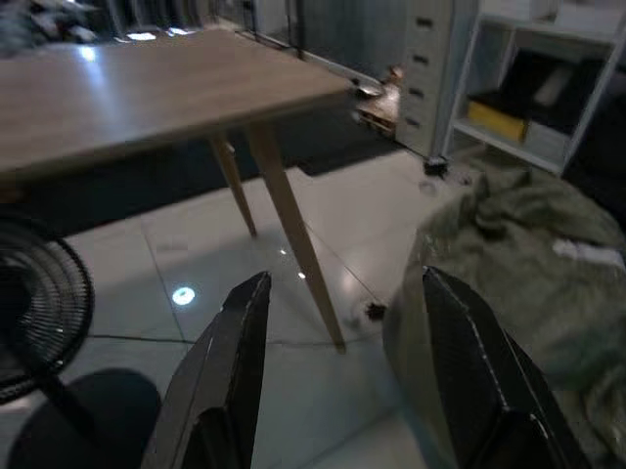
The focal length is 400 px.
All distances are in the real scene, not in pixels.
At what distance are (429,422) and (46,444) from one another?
85.4 cm

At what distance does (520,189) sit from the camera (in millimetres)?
767

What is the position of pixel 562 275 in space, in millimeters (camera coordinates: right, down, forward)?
(382, 64, 625)

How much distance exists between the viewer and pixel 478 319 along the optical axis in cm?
8.3

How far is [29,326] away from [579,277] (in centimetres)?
91.0

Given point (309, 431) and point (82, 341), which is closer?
point (82, 341)

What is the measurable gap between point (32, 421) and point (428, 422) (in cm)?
91.5

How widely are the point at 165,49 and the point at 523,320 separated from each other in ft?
2.965

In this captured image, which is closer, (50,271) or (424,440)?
(50,271)

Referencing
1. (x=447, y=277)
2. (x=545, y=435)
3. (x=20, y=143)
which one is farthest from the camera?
(x=20, y=143)

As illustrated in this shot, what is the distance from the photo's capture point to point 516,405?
0.068 meters

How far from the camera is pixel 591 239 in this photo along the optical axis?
656 mm

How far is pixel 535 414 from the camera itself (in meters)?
0.067

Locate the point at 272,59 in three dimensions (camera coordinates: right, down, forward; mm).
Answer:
(-88, -346, 793)

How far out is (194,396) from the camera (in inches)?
2.75

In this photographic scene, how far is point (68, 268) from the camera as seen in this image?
2.342ft

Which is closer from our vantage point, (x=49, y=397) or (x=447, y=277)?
(x=447, y=277)

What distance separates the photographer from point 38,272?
70.4cm

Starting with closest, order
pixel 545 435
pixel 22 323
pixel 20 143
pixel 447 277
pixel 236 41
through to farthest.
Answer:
pixel 545 435 < pixel 447 277 < pixel 20 143 < pixel 22 323 < pixel 236 41

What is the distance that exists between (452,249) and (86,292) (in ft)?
2.254

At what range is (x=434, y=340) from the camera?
0.105 metres

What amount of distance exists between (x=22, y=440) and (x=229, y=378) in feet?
3.837

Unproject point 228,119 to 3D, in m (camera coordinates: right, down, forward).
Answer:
(-0.122, -0.158, 0.554)
